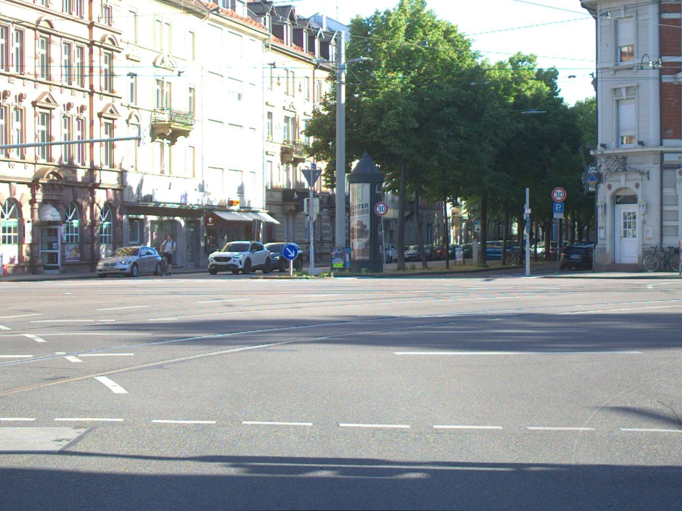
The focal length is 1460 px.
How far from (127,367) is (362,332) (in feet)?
17.9

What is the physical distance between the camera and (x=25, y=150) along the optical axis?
65.8 m

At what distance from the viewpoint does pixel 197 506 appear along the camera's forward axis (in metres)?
7.83

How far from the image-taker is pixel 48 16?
6796 centimetres

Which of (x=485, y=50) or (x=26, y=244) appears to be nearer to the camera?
(x=26, y=244)

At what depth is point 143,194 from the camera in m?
77.5

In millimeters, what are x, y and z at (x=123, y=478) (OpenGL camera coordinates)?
(-1281, -1308, -8608)

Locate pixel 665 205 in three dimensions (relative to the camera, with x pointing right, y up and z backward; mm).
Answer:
(12777, 1957, -57596)

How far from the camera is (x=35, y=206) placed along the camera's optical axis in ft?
220

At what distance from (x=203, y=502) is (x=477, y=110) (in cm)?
6310

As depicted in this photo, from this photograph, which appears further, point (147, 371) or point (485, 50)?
point (485, 50)

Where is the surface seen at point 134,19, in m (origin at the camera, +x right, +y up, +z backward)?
(-10.83, 12.30, -76.60)

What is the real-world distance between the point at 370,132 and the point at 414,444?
58887mm

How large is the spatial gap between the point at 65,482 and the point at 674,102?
2041 inches

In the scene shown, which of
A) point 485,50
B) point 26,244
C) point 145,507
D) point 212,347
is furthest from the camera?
point 485,50

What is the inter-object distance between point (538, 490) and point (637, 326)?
44.1ft

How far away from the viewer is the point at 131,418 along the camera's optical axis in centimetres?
1099

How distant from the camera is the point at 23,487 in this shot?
26.8 ft

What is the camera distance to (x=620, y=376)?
1471cm

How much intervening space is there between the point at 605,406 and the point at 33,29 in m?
58.0

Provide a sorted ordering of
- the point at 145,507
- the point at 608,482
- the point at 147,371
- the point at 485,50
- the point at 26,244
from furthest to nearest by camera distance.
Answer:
the point at 485,50 → the point at 26,244 → the point at 147,371 → the point at 608,482 → the point at 145,507

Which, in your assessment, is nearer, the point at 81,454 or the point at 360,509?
the point at 360,509

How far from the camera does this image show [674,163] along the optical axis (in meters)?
57.4
